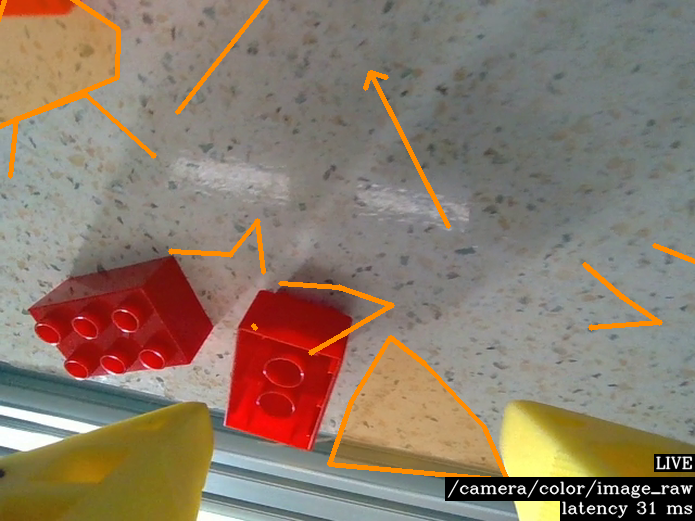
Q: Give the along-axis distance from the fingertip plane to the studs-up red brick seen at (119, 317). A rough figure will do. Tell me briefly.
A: 4 cm more.
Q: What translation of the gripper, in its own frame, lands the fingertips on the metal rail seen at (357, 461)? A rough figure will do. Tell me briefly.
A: You'd move 0 cm right, 9 cm down and 6 cm forward.
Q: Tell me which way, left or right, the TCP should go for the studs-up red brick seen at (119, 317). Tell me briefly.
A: I'd say left.
